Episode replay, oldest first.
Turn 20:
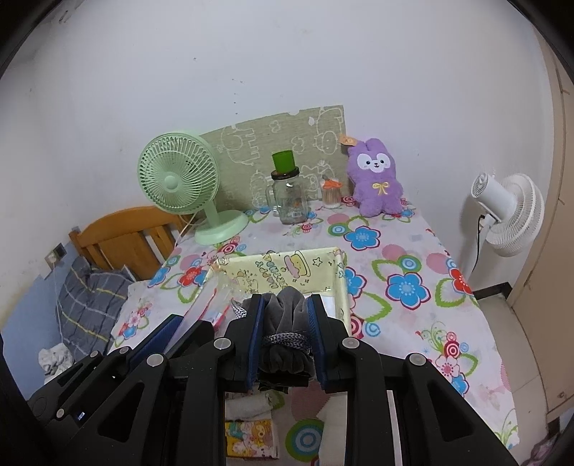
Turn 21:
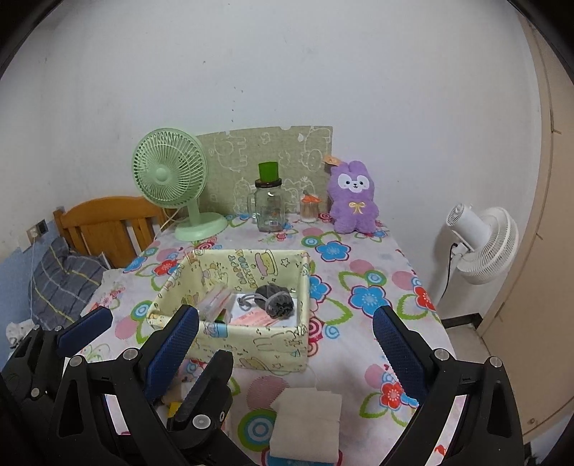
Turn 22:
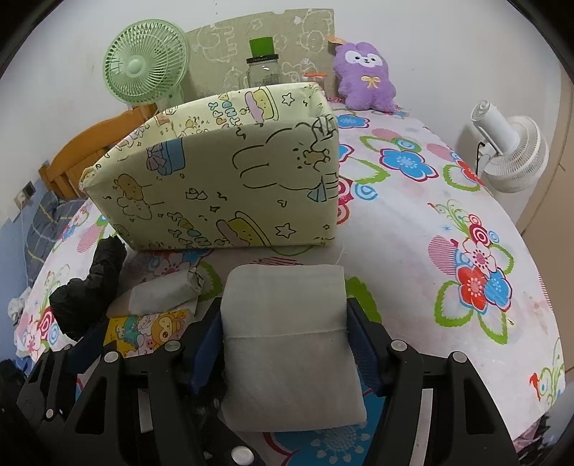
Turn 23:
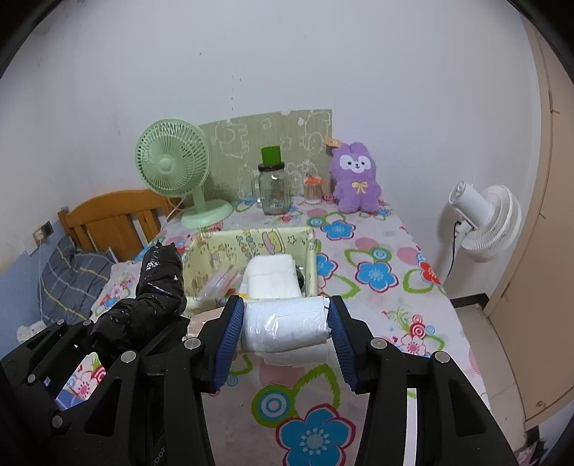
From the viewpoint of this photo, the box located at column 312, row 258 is 281 millimeters away.
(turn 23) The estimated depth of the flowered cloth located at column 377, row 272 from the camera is 382 millimeters.
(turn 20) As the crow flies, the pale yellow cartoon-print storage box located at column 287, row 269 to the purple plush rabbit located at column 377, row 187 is 341 millimeters.
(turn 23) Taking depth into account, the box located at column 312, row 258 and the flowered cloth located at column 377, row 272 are 171 millimeters apart.
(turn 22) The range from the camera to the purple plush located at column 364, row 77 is 362 millimeters.
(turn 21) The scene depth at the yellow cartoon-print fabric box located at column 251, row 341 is 219 millimeters.
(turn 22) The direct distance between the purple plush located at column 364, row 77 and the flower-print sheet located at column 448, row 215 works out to 389 millimeters.
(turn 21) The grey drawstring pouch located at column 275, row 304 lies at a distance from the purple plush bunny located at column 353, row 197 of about 389 millimeters.
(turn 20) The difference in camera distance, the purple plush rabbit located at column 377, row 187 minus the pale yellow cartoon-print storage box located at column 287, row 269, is 177 millimeters.
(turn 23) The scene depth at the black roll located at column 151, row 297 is 113 millimeters.
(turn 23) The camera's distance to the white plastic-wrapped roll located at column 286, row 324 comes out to 108 millimeters.
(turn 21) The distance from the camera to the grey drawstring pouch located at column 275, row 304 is 309 millimeters.
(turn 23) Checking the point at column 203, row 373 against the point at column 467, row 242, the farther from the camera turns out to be the point at column 467, row 242.
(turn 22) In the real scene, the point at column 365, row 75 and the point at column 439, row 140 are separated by 221 millimeters, point to point.
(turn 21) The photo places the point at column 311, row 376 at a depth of 253 millimeters.
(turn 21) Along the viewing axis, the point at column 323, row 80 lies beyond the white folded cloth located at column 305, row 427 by 337 millimeters.
